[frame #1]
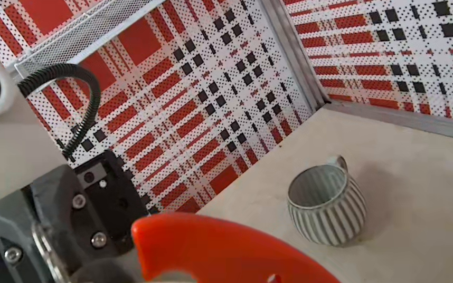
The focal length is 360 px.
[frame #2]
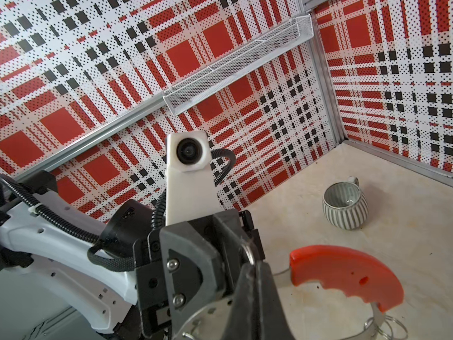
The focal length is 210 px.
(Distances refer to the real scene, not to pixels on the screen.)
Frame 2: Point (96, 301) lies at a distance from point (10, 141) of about 0.487 m.
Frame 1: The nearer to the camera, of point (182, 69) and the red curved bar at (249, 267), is the red curved bar at (249, 267).
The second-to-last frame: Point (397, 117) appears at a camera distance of 0.704 m.
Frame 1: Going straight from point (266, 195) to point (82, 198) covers 0.537 m.
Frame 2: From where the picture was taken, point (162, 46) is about 0.592 m away.
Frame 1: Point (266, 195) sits 0.688 m from the camera.
